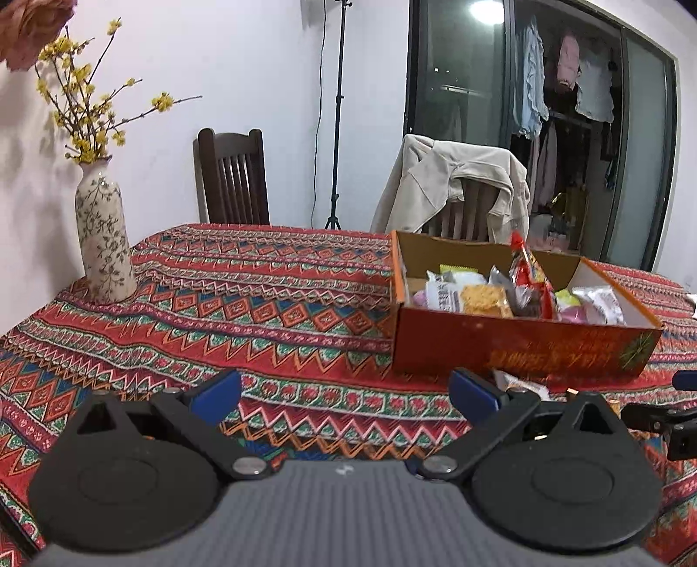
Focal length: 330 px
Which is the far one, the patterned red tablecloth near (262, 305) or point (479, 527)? The patterned red tablecloth near (262, 305).
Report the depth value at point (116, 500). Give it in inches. Around 1.5 in.
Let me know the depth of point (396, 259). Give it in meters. Around 0.347 m.
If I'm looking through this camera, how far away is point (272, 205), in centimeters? Around 133.5 cm.
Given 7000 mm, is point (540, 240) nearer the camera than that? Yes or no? Yes.
